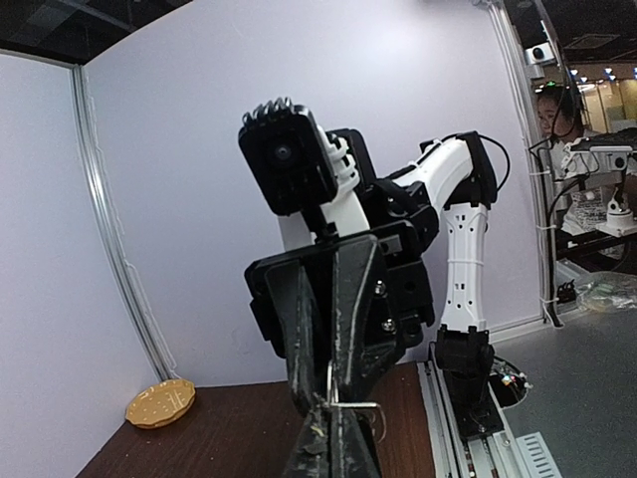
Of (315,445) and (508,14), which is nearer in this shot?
(315,445)

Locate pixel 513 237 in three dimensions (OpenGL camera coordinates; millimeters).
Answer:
(393, 24, -638)

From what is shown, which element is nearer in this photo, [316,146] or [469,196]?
[316,146]

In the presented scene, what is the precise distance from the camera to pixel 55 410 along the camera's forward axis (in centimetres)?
48.0

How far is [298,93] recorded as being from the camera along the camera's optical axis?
2.079 feet

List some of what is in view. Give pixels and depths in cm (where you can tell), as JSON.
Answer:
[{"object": "thin wire ring", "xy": [354, 406]}, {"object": "yellow-orange plate", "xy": [159, 402], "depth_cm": 70.2}]

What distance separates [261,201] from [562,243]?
1034mm

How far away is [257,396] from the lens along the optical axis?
68.8cm

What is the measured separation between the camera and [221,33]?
0.620 metres

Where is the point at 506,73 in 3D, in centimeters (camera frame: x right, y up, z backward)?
(36.6, 36.1, -55.8)

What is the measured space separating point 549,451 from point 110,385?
35.50 inches

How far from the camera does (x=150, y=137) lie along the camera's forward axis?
0.702m

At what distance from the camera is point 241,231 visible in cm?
72.2

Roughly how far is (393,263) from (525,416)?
0.437 metres

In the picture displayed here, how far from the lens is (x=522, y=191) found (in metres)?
0.613

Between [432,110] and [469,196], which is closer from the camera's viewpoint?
[469,196]

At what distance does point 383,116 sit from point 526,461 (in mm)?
639

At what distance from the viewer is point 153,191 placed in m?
0.733
